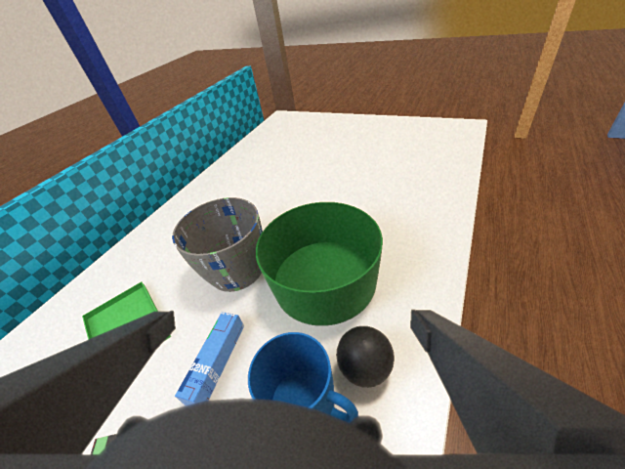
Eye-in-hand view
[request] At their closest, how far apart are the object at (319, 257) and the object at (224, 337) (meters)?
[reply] ~0.055 metres
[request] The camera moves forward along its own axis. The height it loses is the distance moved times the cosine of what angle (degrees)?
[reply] ~48°
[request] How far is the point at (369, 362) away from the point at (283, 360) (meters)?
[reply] ~0.100 metres
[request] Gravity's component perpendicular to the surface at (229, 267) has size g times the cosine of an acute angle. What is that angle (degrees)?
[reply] ~83°
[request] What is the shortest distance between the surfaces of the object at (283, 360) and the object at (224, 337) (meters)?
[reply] ~0.074 metres
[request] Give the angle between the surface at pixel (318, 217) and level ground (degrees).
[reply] ~85°
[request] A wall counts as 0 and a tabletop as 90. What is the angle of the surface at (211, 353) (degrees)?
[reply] ~89°
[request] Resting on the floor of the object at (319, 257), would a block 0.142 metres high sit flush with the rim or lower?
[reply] no
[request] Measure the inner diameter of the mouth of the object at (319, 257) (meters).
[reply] ~0.171 metres
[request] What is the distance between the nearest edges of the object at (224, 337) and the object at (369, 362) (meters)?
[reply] ~0.144 metres
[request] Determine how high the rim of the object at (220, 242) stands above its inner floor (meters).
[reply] ~0.102 metres
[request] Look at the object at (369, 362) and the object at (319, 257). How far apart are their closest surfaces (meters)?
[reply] ~0.032 metres
